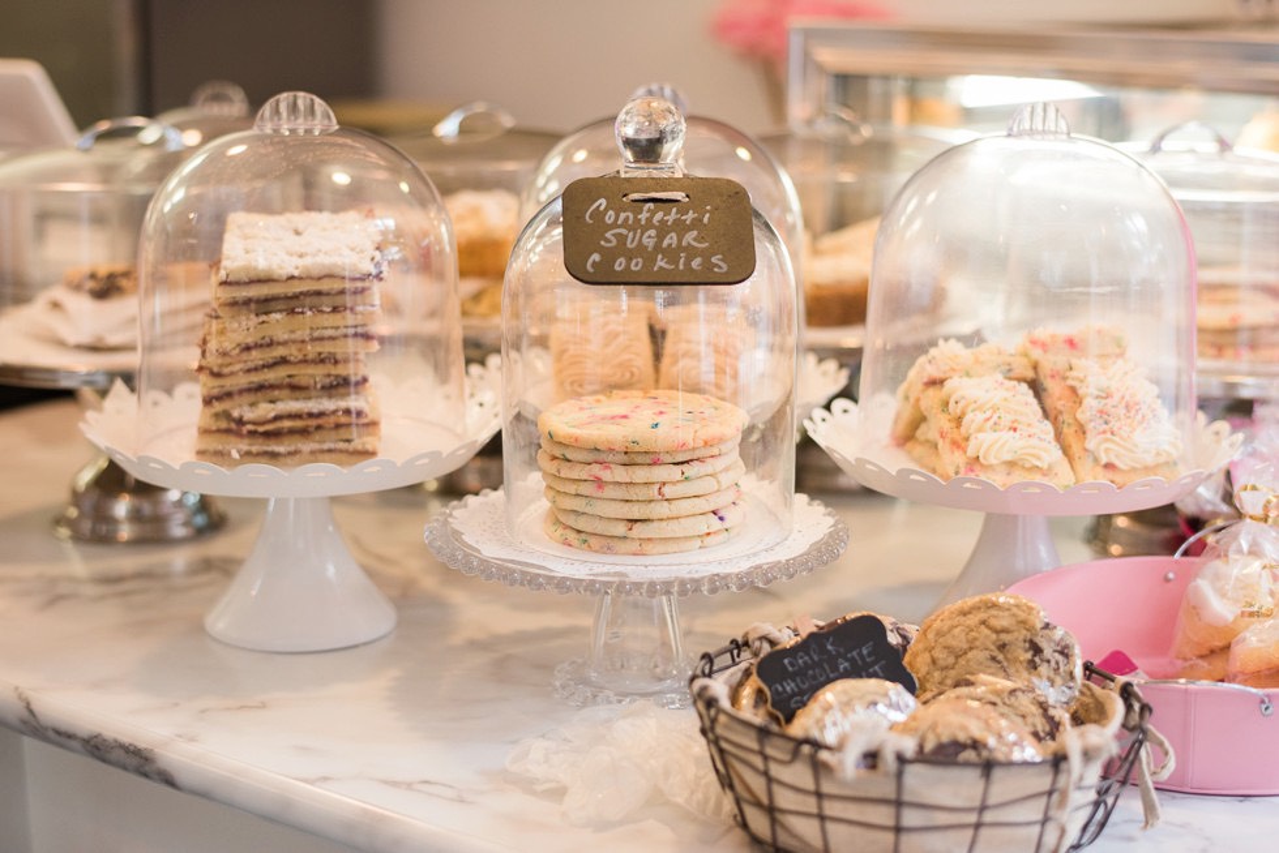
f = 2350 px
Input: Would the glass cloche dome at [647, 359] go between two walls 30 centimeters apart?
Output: Yes.
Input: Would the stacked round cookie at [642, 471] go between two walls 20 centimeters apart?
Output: Yes.
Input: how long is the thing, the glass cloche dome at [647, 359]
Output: The length of the glass cloche dome at [647, 359] is about 26 centimeters.
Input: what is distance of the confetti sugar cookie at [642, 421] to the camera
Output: The confetti sugar cookie at [642, 421] appears at a camera distance of 129 centimeters.
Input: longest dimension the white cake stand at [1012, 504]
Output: The object referred to as the white cake stand at [1012, 504] is roughly 24 centimeters long.
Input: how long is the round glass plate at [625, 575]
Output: The estimate for the length of the round glass plate at [625, 575] is 21 centimeters.
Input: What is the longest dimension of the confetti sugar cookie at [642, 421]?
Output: The overall length of the confetti sugar cookie at [642, 421] works out to 11 centimeters.
